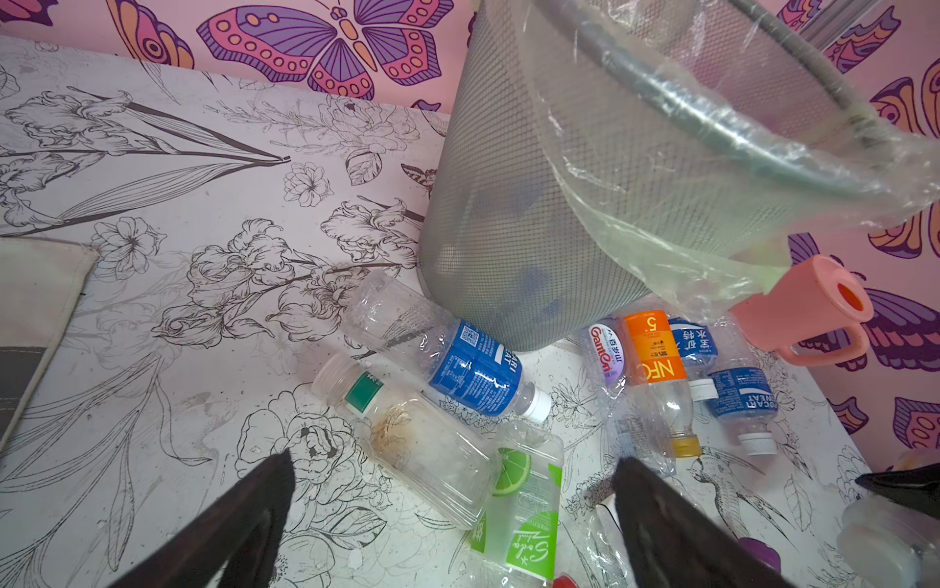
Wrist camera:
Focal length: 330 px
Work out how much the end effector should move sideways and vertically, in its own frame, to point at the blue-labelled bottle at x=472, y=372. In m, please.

right: 0.016 m; down: 0.105 m

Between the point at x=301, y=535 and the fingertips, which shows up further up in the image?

the fingertips

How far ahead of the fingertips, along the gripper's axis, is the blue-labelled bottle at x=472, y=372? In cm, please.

roughly 16.5 cm

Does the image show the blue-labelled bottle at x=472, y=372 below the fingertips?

no

